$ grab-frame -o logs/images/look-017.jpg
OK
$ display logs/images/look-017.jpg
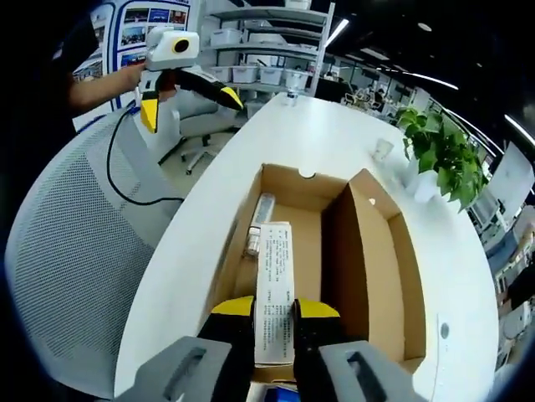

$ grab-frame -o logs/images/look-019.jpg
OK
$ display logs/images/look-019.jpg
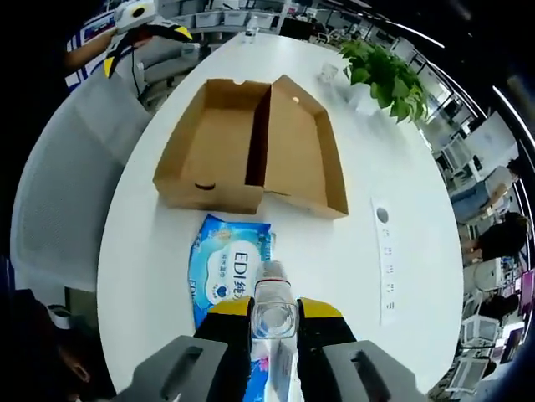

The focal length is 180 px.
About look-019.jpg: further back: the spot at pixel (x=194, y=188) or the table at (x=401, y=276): the table at (x=401, y=276)
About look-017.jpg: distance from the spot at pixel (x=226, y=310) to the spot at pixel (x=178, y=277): 19.1 centimetres
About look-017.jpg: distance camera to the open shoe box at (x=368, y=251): 20.1 centimetres
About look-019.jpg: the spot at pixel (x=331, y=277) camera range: 29.0 centimetres
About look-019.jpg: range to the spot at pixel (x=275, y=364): 20.7 centimetres
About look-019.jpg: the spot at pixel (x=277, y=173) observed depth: 24.4 centimetres
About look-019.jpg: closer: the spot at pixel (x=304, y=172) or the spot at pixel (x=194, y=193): the spot at pixel (x=194, y=193)
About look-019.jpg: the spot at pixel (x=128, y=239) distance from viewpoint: 23.1 centimetres
